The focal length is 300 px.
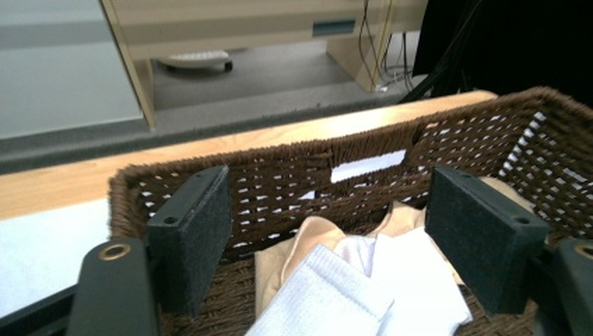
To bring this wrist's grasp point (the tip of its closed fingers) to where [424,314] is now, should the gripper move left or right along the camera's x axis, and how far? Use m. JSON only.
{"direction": "right", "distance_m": 0.083}

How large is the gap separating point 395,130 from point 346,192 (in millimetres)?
68

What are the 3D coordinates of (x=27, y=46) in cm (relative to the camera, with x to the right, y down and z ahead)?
(-94.7, -42.6, 106.0)

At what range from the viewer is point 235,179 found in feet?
0.72

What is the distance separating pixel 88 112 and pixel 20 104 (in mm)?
220

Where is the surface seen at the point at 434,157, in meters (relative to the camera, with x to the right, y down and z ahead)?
(0.131, -0.010, 0.288)

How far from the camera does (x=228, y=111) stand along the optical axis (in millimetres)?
1553

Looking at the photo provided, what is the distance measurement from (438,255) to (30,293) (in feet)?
1.13

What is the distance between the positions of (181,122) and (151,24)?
45.3cm

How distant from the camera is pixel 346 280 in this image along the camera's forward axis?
0.698ft

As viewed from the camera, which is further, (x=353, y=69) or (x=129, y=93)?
(x=353, y=69)

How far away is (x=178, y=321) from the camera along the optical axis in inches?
9.09

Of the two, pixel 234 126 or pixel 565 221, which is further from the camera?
pixel 234 126

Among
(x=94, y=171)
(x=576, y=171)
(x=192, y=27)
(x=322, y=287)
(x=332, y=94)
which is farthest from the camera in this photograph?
(x=332, y=94)

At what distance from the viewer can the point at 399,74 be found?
5.922 ft

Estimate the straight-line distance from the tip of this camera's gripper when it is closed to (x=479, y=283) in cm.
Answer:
5.6

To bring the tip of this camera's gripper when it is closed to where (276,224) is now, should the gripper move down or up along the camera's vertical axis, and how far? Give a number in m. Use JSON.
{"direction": "down", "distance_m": 0.041}

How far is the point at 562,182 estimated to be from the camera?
0.948 ft

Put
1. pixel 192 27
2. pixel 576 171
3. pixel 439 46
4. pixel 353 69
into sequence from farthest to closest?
pixel 353 69
pixel 439 46
pixel 192 27
pixel 576 171

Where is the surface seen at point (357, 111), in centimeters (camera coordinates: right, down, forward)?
(31.8, -29.9, 159.8)

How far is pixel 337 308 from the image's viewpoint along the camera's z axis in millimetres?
205

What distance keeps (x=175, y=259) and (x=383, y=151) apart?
8.70 inches

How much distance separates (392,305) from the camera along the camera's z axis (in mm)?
219

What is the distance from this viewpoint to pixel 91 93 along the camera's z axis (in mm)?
1230

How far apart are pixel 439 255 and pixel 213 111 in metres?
1.45

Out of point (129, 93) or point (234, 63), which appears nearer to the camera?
point (129, 93)

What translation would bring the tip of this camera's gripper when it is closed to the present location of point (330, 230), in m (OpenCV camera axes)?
(0.021, 0.049, 0.162)
